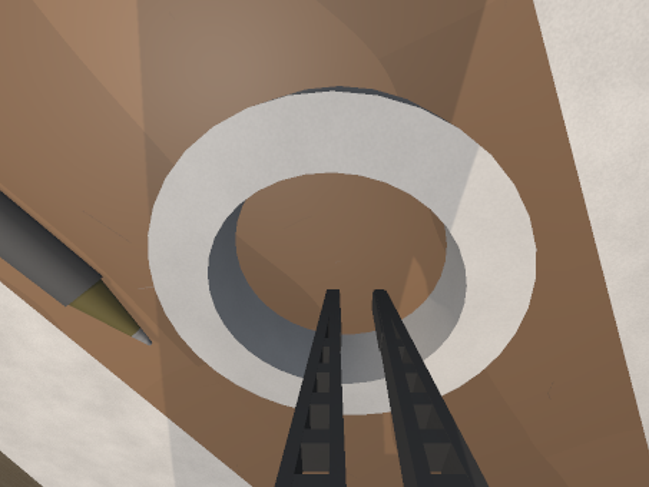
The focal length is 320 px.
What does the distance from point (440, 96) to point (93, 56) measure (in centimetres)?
9.9

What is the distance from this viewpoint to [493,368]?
135 millimetres

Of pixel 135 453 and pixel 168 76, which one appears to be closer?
pixel 168 76

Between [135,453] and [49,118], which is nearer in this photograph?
[49,118]

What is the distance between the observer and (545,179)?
0.096 m

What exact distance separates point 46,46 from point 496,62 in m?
0.125

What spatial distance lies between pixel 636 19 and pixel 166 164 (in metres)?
0.134

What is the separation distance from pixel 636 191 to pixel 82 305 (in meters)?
0.192

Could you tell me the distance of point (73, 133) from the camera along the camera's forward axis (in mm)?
105

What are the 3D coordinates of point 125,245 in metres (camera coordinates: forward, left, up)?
(0.124, 0.076, -0.001)

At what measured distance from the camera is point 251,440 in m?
0.179

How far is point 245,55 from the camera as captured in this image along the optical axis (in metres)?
0.089

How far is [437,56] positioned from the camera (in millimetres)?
84

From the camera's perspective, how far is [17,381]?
0.578 ft

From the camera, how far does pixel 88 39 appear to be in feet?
0.298

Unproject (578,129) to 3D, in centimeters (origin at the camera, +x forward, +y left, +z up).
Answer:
(9.0, -7.2, 3.2)
